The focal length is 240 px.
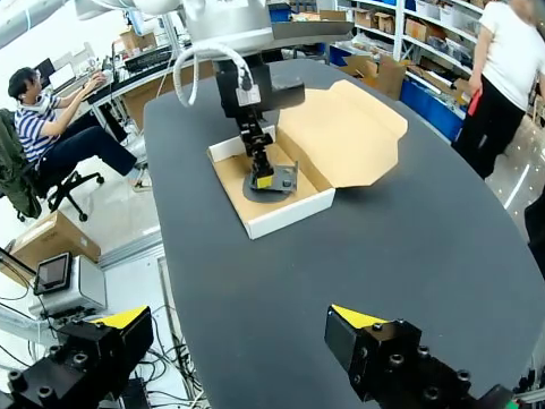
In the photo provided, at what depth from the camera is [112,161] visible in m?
1.288

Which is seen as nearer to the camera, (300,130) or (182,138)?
(300,130)

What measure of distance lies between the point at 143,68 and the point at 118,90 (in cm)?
21.1

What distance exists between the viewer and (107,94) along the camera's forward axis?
3.480 feet

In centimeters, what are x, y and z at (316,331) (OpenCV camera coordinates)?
(5.8, 15.1, 25.7)

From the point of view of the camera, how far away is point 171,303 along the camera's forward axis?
0.955 meters

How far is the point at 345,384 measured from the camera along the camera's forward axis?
8.32 inches

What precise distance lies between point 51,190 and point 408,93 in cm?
371.3

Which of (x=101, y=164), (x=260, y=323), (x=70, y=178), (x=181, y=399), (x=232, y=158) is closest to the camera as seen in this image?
(x=260, y=323)

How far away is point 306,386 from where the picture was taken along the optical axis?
213 mm

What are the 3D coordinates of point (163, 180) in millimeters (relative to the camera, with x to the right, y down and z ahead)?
(-212, -51, 434)

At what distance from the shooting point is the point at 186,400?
650 mm

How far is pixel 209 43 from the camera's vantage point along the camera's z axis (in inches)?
8.29

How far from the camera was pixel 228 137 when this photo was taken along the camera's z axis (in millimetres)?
508

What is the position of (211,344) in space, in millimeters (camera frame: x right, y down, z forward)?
(-71, 171, 248)

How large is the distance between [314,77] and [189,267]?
713mm

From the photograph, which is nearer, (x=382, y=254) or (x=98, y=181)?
(x=382, y=254)

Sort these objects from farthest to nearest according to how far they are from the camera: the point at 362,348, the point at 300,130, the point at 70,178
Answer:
the point at 70,178
the point at 300,130
the point at 362,348

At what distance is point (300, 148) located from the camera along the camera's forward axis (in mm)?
406

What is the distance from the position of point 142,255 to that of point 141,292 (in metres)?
0.240

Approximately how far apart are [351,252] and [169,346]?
0.889m

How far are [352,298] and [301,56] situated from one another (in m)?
2.972

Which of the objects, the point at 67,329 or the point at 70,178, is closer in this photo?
the point at 67,329
